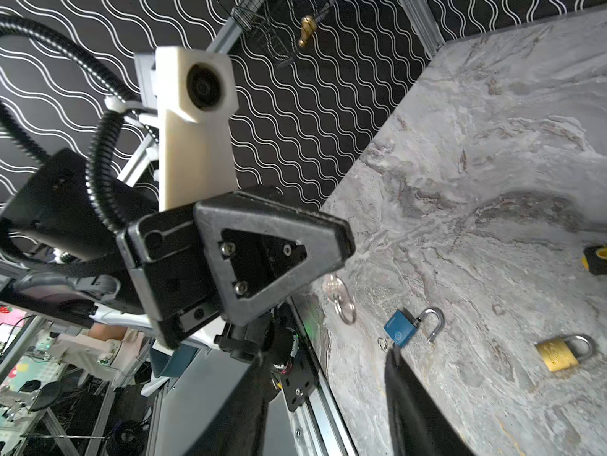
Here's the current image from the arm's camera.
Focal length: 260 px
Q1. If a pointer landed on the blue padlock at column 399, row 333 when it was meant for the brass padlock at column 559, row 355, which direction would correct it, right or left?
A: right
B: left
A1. A: right

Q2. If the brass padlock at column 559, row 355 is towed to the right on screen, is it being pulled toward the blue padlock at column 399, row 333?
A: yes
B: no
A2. B: no

